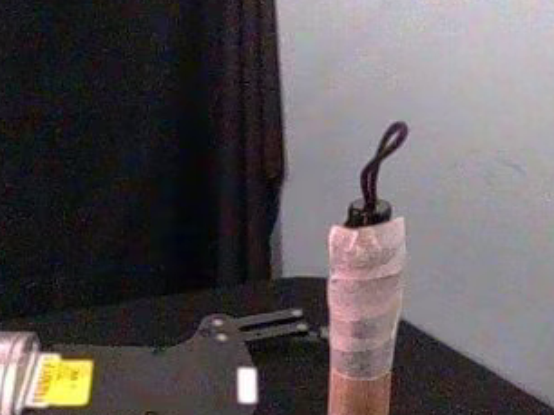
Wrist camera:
Q1. would the pale tape wrap seen at (366, 254) be more than 30 mm across
Write 1 for yes and 0 for no.
A1. 0

